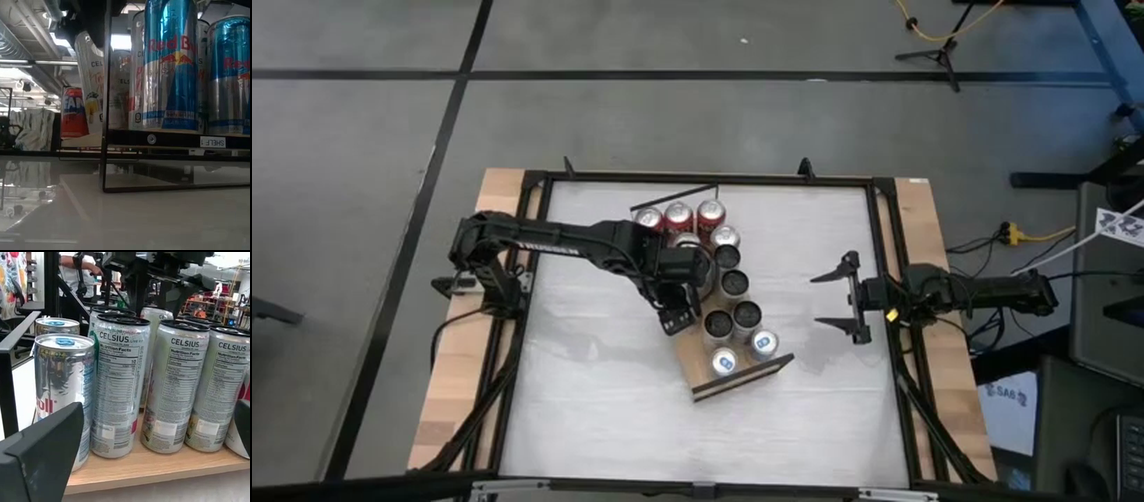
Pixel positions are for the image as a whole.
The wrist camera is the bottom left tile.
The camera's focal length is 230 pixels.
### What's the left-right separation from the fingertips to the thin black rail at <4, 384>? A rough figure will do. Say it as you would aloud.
Left: four inches.

